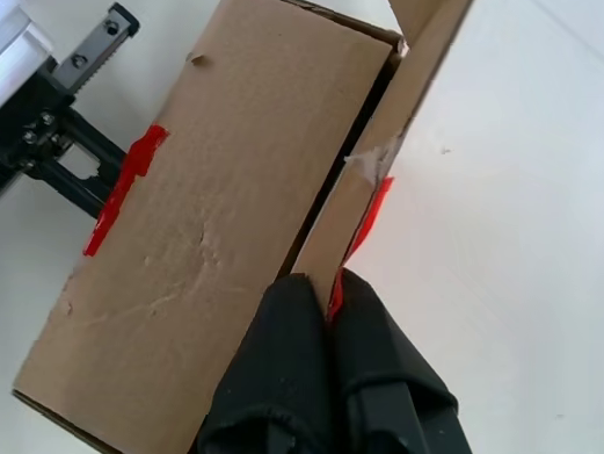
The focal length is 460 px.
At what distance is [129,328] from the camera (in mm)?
110

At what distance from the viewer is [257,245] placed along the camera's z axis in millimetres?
109

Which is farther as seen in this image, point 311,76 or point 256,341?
point 311,76

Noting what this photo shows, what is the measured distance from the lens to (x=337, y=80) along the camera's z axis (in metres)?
0.11

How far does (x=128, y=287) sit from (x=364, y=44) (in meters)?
0.08

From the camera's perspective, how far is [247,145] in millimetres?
117

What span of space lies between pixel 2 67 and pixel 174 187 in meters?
0.05

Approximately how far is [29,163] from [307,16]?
111 millimetres

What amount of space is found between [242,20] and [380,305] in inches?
3.38

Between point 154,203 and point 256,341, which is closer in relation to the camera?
point 256,341

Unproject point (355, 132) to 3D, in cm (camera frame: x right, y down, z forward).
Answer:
(1.3, -2.3, 11.2)

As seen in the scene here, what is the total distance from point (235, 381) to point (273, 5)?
0.324ft

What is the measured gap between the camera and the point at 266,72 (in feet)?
0.39

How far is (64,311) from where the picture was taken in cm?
11.2

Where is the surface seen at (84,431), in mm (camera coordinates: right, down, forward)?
(-51, 48, 103)

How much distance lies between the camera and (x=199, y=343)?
0.346 feet

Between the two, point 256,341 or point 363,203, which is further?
point 363,203

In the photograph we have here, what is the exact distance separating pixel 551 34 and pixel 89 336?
27.7cm

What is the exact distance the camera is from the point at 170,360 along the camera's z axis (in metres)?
0.11

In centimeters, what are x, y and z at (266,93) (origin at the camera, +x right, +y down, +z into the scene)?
(-0.9, -3.4, 11.8)

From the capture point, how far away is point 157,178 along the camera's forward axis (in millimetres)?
116
